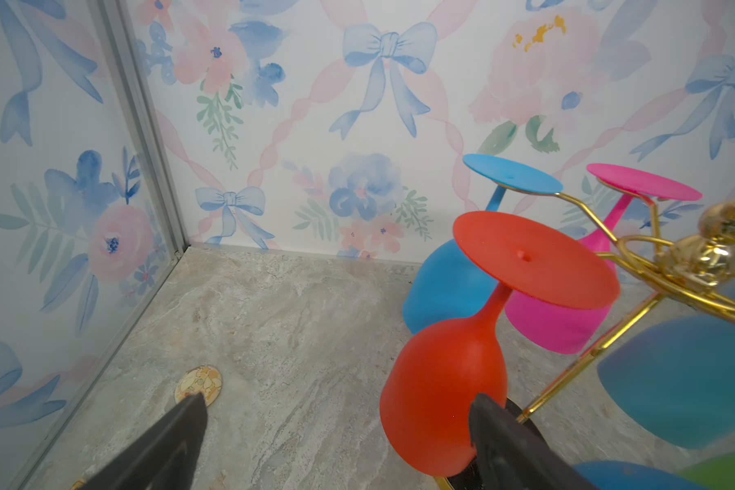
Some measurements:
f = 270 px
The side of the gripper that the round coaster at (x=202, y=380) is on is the left.
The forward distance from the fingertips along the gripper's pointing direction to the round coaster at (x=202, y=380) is 20 cm.
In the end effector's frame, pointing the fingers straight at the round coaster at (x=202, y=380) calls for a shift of 18 cm to the left and 23 cm down.
